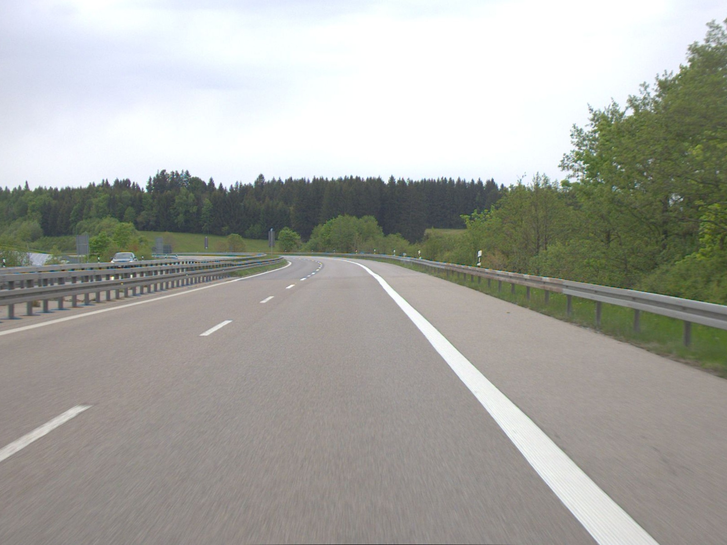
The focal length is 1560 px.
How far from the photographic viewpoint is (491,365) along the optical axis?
19915mm

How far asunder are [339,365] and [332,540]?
1189cm

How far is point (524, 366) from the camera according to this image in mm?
19903

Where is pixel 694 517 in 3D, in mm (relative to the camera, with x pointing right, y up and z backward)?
(1904, -1401, -8945)

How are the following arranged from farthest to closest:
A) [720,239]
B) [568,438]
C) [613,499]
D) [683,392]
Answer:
[720,239] → [683,392] → [568,438] → [613,499]

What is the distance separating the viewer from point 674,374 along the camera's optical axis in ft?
62.5

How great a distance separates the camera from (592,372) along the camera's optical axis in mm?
19003

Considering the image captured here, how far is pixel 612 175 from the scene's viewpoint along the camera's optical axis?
67151 mm

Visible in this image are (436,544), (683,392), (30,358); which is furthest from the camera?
(30,358)

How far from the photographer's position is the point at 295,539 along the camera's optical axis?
820 cm

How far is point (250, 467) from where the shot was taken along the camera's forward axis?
10.9m

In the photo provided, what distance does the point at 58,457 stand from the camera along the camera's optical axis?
37.2 ft

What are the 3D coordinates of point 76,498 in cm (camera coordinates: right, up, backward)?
(-175, -137, -948)

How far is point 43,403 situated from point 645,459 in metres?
6.47

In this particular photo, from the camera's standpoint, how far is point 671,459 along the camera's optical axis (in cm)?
1136

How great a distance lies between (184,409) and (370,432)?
99.3 inches

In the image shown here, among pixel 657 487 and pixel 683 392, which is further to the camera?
pixel 683 392

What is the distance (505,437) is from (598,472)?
1875 mm

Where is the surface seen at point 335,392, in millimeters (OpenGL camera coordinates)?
(-299, -1265, -16532)

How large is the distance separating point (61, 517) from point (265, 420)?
5093 millimetres

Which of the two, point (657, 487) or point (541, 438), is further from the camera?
point (541, 438)

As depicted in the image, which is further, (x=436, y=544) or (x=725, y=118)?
(x=725, y=118)

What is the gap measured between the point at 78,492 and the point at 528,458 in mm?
3422
